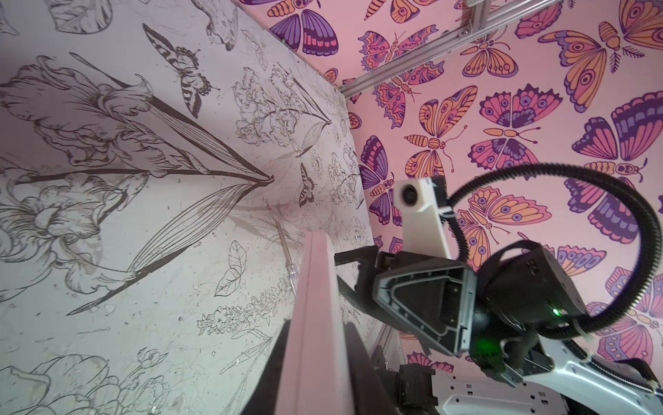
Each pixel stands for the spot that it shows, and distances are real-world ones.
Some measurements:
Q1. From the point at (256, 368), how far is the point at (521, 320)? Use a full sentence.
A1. The real-world distance between the point at (256, 368) and the point at (521, 320) is approximately 29.4 centimeters.

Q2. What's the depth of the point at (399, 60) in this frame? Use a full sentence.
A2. The range from the camera to the point at (399, 60) is 74.1 centimeters.

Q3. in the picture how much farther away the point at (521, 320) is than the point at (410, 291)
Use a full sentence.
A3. Relative to the point at (410, 291), the point at (521, 320) is further back by 4.3 centimeters.

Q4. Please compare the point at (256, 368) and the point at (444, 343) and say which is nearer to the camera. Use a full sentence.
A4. The point at (256, 368) and the point at (444, 343) differ in depth, and the closer of them is the point at (444, 343).

